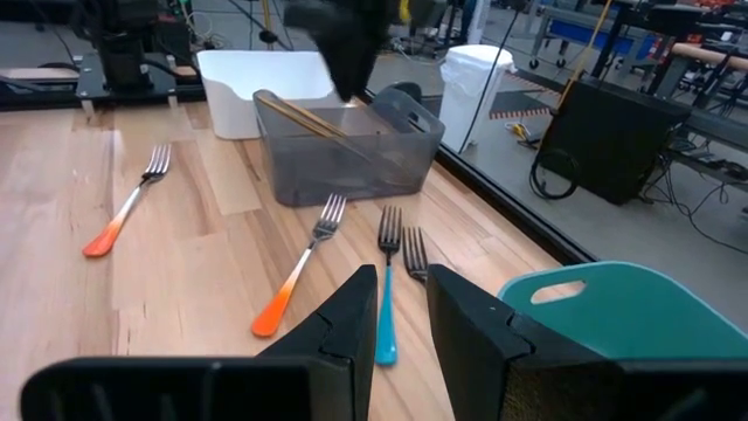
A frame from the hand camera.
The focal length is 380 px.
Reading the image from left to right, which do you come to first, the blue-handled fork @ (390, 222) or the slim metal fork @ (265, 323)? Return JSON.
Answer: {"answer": "the slim metal fork"}
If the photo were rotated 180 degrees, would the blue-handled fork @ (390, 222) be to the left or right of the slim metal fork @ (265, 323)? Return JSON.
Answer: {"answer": "left"}
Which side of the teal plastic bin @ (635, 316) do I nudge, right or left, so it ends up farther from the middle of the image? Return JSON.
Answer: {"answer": "left"}
